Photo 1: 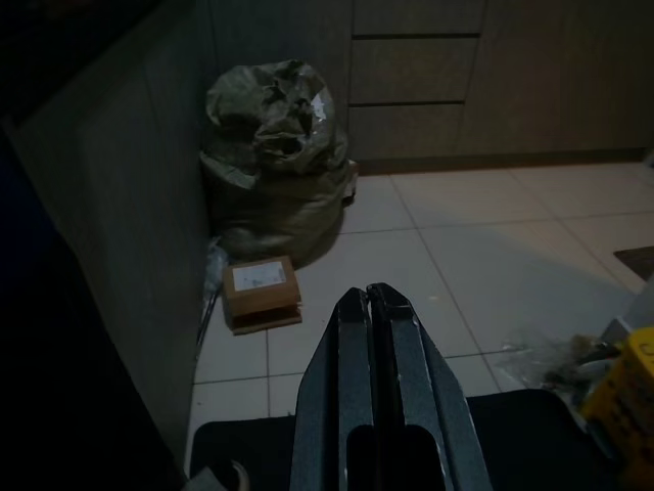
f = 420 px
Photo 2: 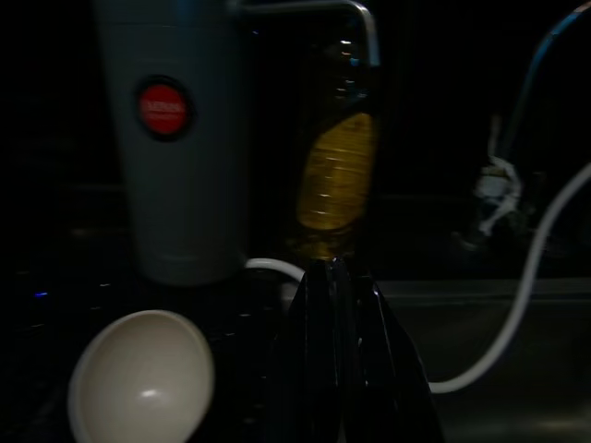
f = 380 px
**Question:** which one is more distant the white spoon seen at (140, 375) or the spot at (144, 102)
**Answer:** spot at (144, 102)

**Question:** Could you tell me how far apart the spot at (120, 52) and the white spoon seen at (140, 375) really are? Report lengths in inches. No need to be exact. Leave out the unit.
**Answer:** 8

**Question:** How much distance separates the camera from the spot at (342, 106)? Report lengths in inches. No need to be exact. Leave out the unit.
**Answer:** 14

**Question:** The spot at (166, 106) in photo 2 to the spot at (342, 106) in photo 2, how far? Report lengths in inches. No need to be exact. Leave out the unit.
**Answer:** 7

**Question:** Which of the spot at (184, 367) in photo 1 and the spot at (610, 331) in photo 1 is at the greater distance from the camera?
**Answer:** spot at (610, 331) in photo 1

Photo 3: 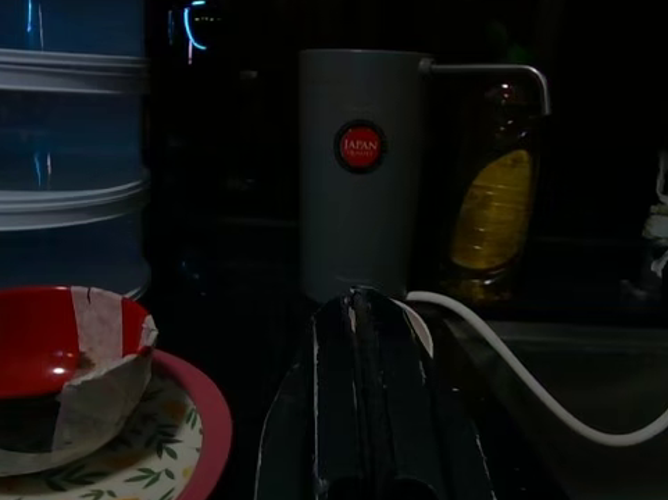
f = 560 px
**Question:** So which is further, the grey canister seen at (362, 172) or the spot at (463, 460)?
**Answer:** grey canister seen at (362, 172)

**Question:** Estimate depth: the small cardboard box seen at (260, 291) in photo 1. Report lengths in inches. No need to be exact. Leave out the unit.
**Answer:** 45

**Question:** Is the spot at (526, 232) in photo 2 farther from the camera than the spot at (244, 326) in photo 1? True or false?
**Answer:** false

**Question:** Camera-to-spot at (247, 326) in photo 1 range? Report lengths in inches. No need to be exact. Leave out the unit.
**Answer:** 46

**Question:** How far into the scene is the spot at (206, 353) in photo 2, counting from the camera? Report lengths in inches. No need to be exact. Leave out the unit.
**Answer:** 8

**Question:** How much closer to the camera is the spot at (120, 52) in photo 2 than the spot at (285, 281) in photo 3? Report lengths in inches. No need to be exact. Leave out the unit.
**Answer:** 13

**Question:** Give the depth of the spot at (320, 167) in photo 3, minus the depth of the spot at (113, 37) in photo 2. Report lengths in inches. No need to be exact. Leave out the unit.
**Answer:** 10

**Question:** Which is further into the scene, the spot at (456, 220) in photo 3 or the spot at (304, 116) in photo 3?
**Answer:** spot at (456, 220) in photo 3

